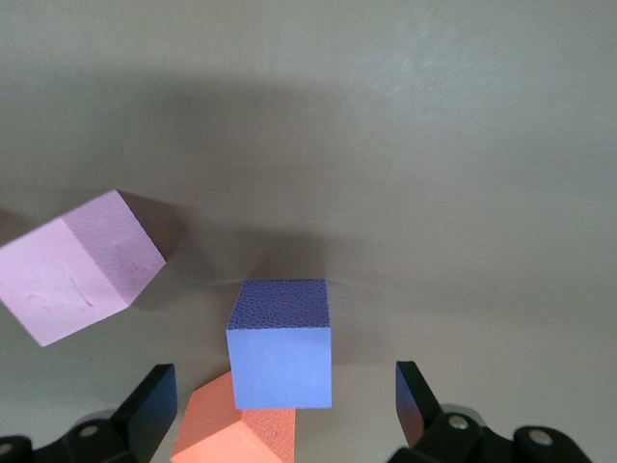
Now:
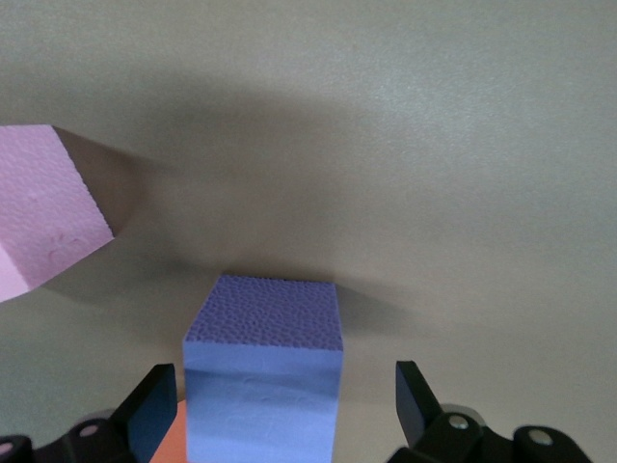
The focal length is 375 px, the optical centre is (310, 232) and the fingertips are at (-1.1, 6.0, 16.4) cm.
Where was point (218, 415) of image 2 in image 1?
[253, 376]
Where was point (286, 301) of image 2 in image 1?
[292, 296]
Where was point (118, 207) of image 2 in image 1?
[166, 241]
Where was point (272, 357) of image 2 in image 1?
[284, 336]
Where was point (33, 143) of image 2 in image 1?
[109, 206]
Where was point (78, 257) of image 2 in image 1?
[148, 280]
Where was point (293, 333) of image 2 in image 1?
[297, 318]
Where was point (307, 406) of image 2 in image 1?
[311, 366]
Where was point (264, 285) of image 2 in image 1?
[276, 285]
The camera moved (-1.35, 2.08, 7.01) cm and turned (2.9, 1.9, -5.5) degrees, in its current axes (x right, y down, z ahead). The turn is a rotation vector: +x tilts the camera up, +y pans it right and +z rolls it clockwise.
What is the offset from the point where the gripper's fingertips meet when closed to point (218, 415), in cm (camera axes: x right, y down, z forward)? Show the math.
Same point in image 1: (253, 376)
Lens distortion: small
Corrected for the turn = (253, 376) rotated by (-2.9, -1.9, 5.5) degrees = (224, 392)
Disparity in y = 392 − 415 = -23 px
Pixels from centre = 392 − 232 = 160 px
Depth = (focal length × move down − pixels from centre × move ahead) / disparity = (375 × 2.08 − 160 × 7.01) / (-23) = (780 − 1121.6) / (-23) = -341.6 / (-23) = 14.9 cm
Right of the camera = (x − centre x) × depth / focal length = (218 − 310) × 14.9 / 375 = -3.7 cm
Down from the camera = (y − centre y) × depth / focal length = (415 − 232) × 14.9 / 375 = 7.3 cm
Offset = (right, down, depth) − fingertips = (-3.7, 7.3, 14.9) − (-1.1, 6.0, 16.4) = (-2.6, 1.3, -1.5) cm
Is that point where the fingertips would close? maybe
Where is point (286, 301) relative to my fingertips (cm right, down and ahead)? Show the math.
Same point in image 1: (292, 296)
Lens distortion: small
Corrected for the turn = (292, 296) rotated by (-2.9, -1.9, 5.5) degrees = (272, 313)
Disparity in x = 272 − 286 = -14 px
Pixels from centre = 272 − 310 = -38 px
Depth = (focal length × move right − pixels from centre × move ahead) / disparity = (375 × (-1.35) − (-38) × 7.01) / (-14) = (-506.25 − (-266.38)) / (-14) = -239.87 / (-14) = 17.1 cm
Right of the camera = (x − centre x) × depth / focal length = (286 − 310) × 17.1 / 375 = -1.1 cm
Down from the camera = (y − centre y) × depth / focal length = (301 − 232) × 17.1 / 375 = 3.1 cm
Offset = (right, down, depth) − fingertips = (-1.1, 3.1, 17.1) − (-1.1, 6.0, 16.4) = (0.0, -2.9, 0.7) cm
Is that point where the fingertips would close? no
